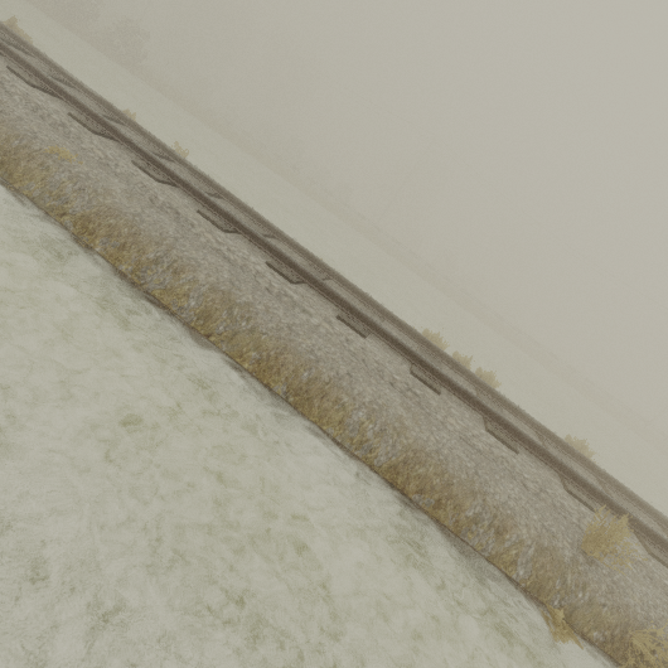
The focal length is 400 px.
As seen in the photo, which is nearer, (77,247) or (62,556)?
(62,556)

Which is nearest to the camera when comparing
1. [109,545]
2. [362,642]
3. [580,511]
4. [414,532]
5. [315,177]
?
[109,545]

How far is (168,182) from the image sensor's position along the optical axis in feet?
22.7

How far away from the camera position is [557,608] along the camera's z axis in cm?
438

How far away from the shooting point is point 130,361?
4573 millimetres

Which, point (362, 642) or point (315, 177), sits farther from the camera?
point (315, 177)

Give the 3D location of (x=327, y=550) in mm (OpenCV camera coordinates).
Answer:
(-73, 2215, 3990)

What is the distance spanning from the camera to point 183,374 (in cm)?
466

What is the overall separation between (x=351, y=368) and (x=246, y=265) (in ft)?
7.42

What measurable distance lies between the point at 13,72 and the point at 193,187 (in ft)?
11.9

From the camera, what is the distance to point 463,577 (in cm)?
434

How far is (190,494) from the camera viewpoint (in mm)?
3594

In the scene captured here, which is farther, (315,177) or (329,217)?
(315,177)

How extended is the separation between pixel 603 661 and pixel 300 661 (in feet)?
12.0

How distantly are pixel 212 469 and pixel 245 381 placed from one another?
3.74 ft

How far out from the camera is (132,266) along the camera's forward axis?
511 centimetres

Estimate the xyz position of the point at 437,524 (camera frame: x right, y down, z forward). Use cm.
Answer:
(119, 220, 452)

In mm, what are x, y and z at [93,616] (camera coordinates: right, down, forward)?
(-1511, 1780, 2398)

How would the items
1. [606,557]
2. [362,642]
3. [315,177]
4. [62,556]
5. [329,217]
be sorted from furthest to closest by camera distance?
[315,177]
[329,217]
[606,557]
[362,642]
[62,556]

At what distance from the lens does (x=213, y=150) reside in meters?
25.1

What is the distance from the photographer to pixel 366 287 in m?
18.2

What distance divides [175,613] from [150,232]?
14.6 feet
